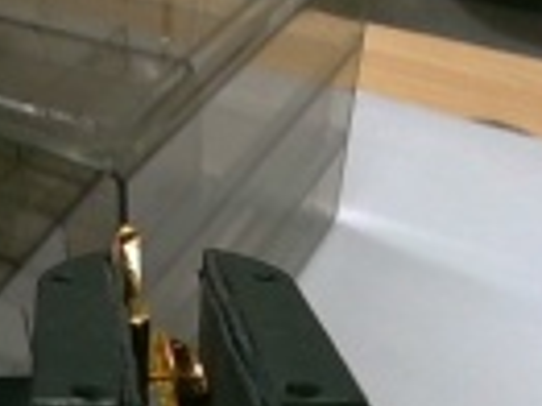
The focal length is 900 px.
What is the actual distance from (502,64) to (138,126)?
1.031ft

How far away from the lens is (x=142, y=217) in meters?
0.169

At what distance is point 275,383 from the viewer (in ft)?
0.256

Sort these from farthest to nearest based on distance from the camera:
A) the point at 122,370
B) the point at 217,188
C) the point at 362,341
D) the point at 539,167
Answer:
the point at 539,167
the point at 362,341
the point at 217,188
the point at 122,370

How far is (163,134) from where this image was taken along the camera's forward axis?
0.553 ft

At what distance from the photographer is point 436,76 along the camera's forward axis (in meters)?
0.442

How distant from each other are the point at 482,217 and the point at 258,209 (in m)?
0.116

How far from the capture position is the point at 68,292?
0.315ft

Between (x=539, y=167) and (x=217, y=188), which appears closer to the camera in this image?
(x=217, y=188)

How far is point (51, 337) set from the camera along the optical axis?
0.085m

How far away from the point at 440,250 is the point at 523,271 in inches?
0.99

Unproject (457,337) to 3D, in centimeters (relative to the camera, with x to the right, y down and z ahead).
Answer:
(5.3, 4.0, 27.7)

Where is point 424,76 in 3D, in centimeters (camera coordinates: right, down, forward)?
(6.7, -5.7, 44.2)

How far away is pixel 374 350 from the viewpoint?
0.890 ft

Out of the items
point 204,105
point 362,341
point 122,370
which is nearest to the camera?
point 122,370

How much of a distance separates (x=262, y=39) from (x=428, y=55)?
0.882 ft

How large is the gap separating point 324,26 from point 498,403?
11.2 centimetres

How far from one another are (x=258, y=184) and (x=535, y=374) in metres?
0.101

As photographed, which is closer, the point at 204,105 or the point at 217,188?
the point at 204,105

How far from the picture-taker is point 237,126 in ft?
0.655

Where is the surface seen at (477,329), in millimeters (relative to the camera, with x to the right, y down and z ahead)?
(59, 38, 281)

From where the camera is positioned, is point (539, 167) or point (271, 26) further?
point (539, 167)

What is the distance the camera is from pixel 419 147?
0.355 meters
